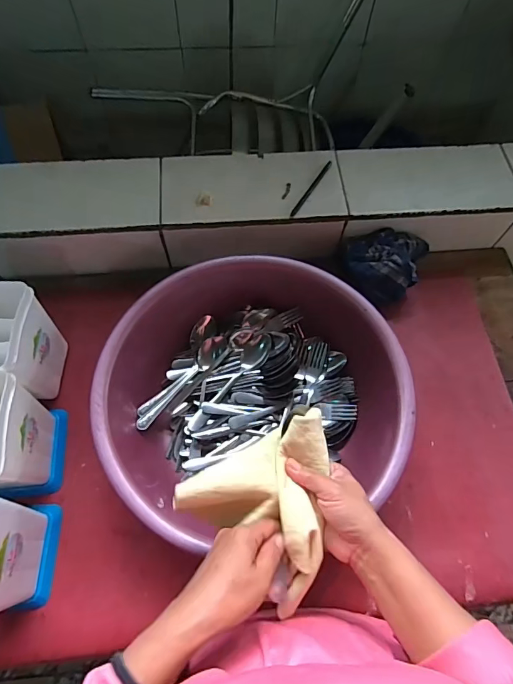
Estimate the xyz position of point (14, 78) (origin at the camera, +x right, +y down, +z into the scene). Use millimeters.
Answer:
(-827, -902, 1423)

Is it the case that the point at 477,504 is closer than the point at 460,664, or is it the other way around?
the point at 460,664

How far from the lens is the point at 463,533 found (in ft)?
1.854

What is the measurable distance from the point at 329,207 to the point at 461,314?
11.16 inches

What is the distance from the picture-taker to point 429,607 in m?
0.342

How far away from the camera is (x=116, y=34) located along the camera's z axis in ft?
4.349

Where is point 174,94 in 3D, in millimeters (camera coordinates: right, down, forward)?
(-291, -877, 1471)

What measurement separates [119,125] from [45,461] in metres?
1.356

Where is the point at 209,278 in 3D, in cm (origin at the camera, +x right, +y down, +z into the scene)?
(-7.0, -9.4, 61.6)

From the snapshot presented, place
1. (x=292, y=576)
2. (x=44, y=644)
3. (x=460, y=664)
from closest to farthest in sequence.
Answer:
(x=460, y=664) → (x=292, y=576) → (x=44, y=644)

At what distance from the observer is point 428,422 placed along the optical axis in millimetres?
632

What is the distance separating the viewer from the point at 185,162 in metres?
0.710

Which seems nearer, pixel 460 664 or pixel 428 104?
pixel 460 664

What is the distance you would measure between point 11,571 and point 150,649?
259mm

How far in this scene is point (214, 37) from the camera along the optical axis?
1338 millimetres

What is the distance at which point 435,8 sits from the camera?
1.246m

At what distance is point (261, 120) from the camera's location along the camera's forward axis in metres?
1.318

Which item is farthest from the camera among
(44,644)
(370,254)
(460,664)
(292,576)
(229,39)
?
(229,39)

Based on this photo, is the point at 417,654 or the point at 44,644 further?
the point at 44,644

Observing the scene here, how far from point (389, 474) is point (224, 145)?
124.3cm

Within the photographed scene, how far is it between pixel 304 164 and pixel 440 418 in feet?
1.518

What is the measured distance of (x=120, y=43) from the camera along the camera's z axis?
1347mm

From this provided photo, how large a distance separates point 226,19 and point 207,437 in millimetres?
1349
